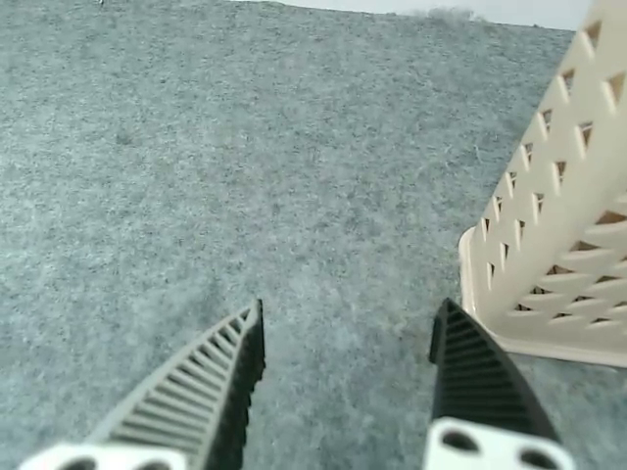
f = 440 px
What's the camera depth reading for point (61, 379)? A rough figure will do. 8 in.
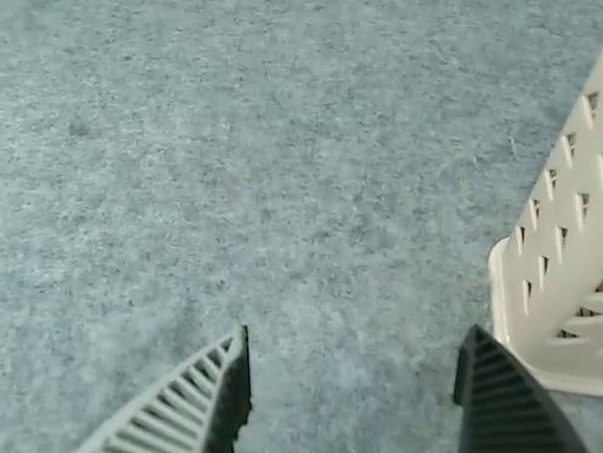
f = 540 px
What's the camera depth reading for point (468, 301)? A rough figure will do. 9 in.
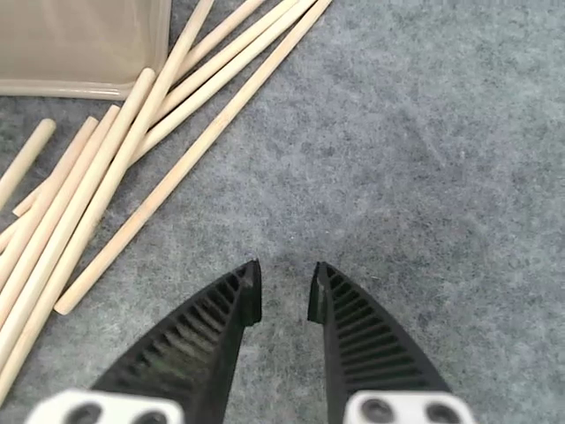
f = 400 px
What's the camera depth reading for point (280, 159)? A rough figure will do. 7 in.
